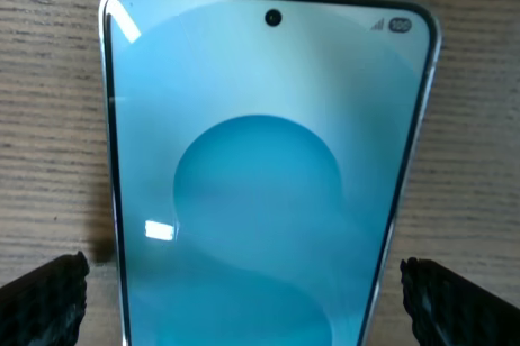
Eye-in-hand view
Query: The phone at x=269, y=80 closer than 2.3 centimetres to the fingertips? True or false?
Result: False.
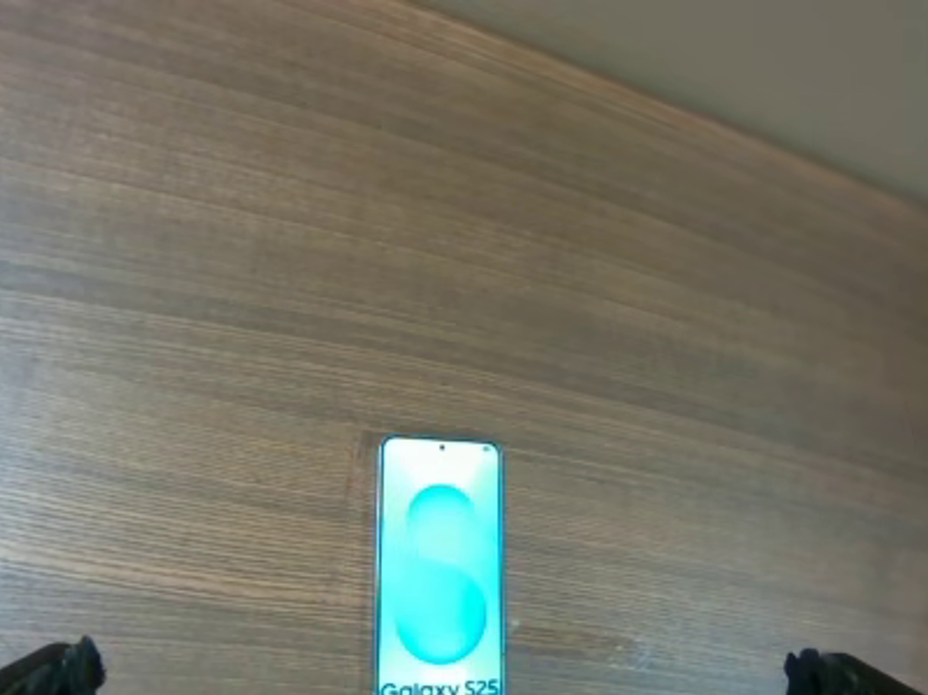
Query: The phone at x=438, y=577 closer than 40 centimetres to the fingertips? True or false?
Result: True.
